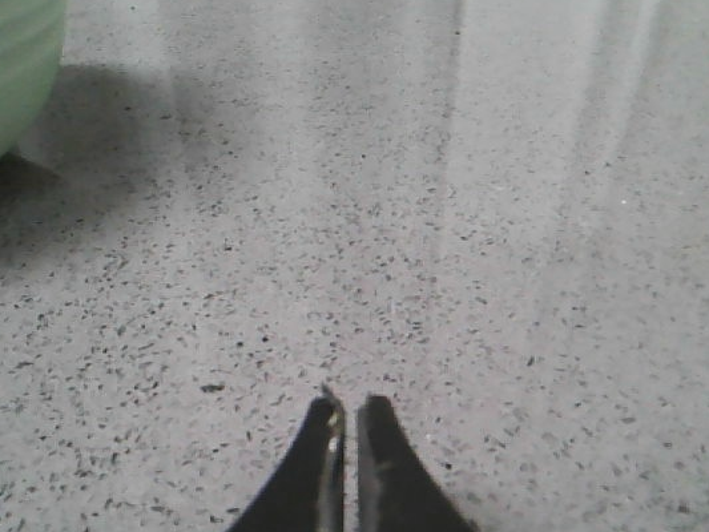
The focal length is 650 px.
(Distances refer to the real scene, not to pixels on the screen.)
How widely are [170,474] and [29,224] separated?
0.427 feet

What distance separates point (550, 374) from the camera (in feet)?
0.590

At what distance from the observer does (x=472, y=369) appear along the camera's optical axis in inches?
7.14

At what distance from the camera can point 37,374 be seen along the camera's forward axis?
0.178m

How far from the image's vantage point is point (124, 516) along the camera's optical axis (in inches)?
5.67

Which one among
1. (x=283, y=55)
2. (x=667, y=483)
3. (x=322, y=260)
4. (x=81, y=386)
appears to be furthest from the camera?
(x=283, y=55)

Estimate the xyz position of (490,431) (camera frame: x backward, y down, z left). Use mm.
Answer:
(-164, 41, -34)

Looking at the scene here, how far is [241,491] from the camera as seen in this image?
5.88 inches

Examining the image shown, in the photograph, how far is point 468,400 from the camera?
6.77 inches

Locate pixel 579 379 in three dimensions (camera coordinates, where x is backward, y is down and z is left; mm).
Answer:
(-178, 31, -61)

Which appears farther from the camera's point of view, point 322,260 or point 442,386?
point 322,260

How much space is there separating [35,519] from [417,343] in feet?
0.343

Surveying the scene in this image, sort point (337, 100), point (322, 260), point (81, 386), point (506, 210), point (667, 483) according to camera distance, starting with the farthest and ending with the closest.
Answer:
point (337, 100) → point (506, 210) → point (322, 260) → point (81, 386) → point (667, 483)

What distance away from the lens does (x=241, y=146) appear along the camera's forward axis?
289 mm

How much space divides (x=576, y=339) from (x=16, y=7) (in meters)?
0.196

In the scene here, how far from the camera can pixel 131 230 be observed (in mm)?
235

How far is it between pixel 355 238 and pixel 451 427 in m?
0.087

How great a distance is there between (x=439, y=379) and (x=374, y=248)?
0.210 ft

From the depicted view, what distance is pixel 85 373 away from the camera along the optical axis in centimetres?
17.8

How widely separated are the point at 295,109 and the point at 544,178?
12.7cm

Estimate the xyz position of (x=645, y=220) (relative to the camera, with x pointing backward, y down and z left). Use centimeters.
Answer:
(-24.3, -1.7, -10.7)

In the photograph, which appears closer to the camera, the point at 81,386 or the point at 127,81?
the point at 81,386
